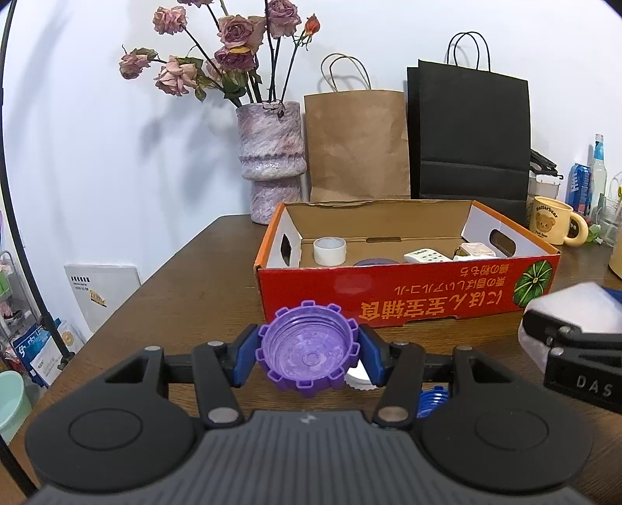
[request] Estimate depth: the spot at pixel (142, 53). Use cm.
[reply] approximately 39.2 centimeters
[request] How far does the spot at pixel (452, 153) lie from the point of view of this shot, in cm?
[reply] approximately 46.4 centimeters
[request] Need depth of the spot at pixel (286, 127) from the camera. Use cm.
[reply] approximately 48.1 centimeters
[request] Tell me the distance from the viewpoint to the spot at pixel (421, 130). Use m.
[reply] approximately 0.457 meters
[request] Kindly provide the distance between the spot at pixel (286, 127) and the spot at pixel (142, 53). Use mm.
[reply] approximately 349 millimeters
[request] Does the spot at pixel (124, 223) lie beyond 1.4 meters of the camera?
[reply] no
